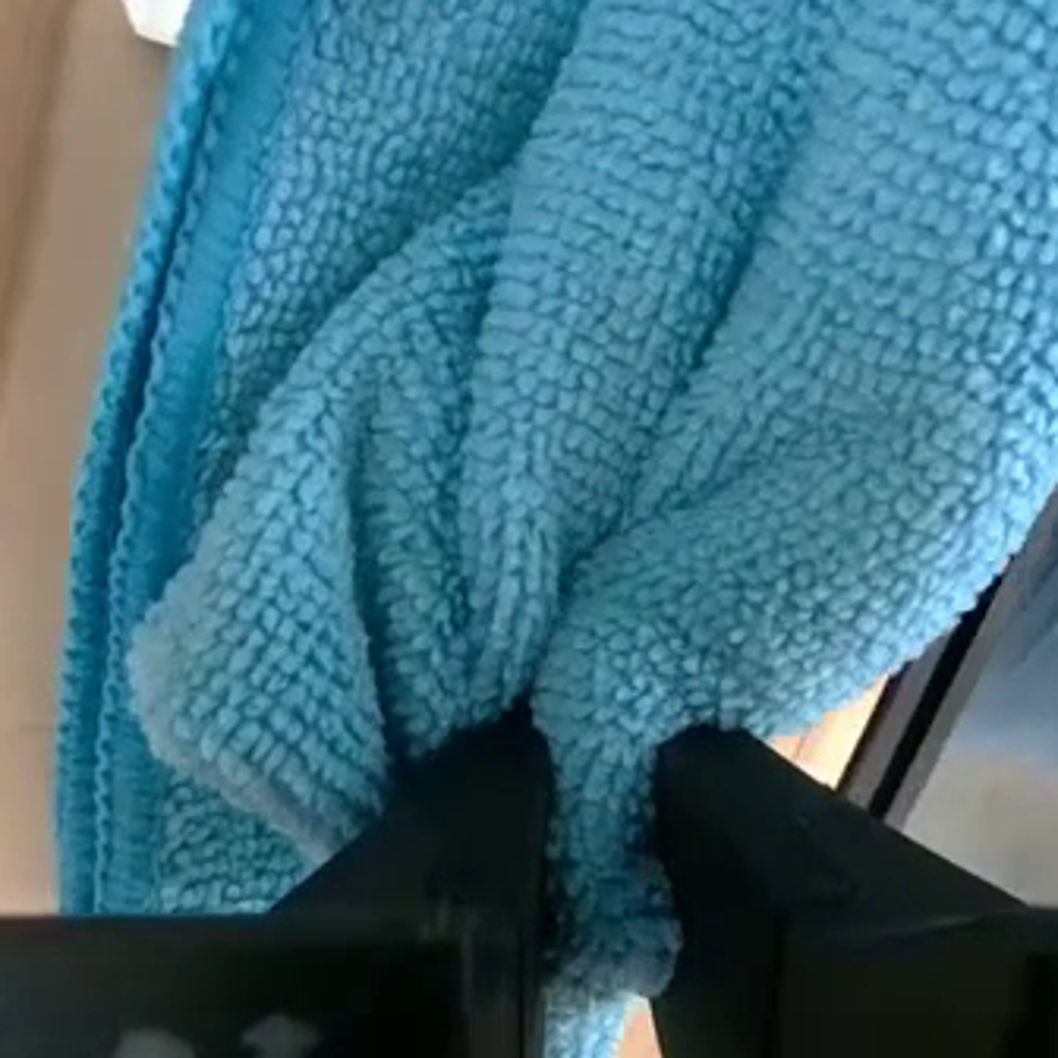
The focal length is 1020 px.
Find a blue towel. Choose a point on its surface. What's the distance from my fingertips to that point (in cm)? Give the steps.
Where the fingertips would meet: pixel (575, 712), depth ≈ 11.0 cm
Blue towel: pixel (574, 697), depth ≈ 8.7 cm
Forward = object depth - fingertip depth = 8.7 - 11.0 = -2.3 cm
Right of the fingertips ≈ -0.2 cm
Down from the fingertips ≈ -0.5 cm
Total distance = √(forward² + right² + down²) = √((-2.3)² + (-0.2)² + (-0.5)²) = 2.4 cm
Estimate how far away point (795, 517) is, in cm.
8.7
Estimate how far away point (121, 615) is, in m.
0.092
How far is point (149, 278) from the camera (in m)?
0.084
